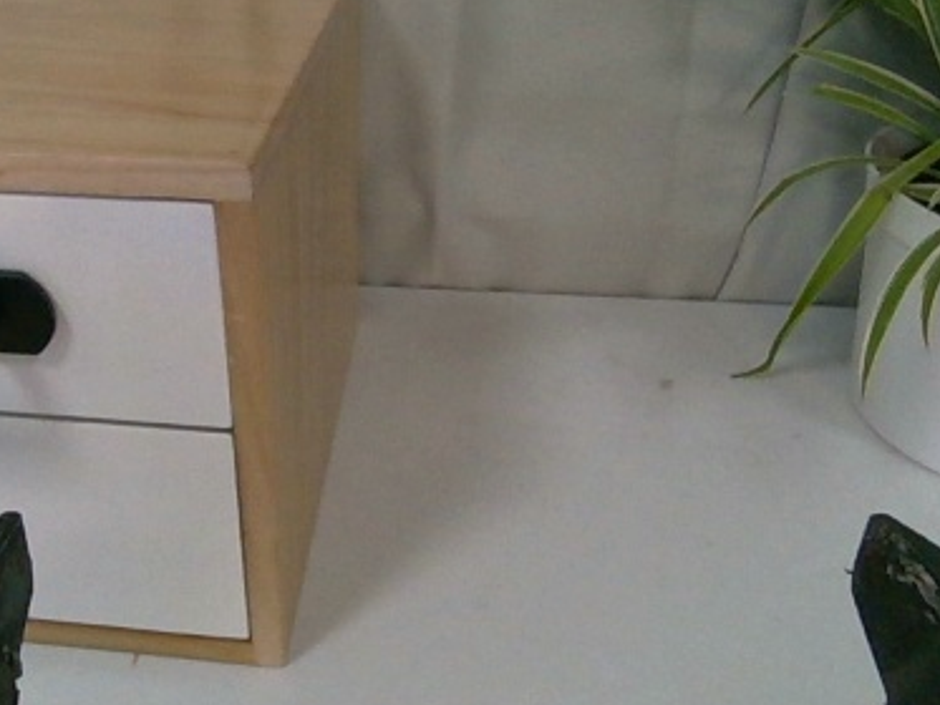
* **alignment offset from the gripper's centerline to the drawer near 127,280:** Left: 7.1 centimetres; down: 6.9 centimetres
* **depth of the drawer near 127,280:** 29.3 centimetres
